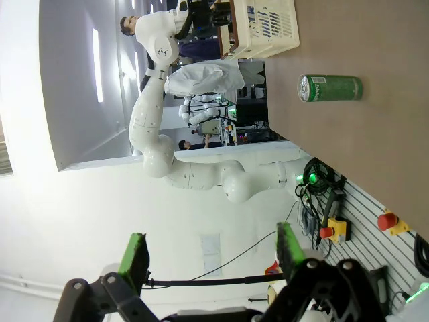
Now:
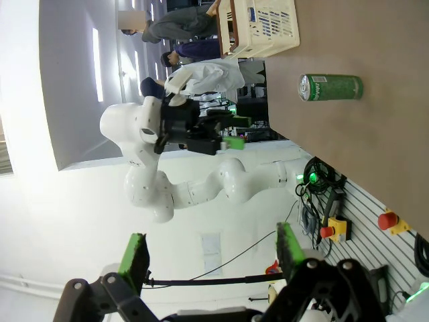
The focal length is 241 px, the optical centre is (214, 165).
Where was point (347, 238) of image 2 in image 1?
[347, 239]
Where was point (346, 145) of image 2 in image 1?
[345, 146]
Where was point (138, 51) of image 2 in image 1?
[138, 52]
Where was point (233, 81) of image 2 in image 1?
[233, 82]
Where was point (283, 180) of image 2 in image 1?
[283, 180]
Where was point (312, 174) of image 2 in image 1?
[312, 175]
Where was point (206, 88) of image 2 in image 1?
[206, 88]
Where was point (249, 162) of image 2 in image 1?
[249, 163]
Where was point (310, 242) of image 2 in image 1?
[309, 243]
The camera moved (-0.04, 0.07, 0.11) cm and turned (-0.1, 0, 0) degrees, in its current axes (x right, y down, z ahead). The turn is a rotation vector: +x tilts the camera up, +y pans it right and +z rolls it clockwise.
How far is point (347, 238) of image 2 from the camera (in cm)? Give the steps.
Match in image 1: (347, 239)
Lens distortion: too large to triangulate
Depth by eye ≈ 71.9 cm
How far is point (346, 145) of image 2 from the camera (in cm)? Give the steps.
Match in image 1: (345, 146)
Lens distortion: too large to triangulate
Depth by eye ≈ 50.7 cm
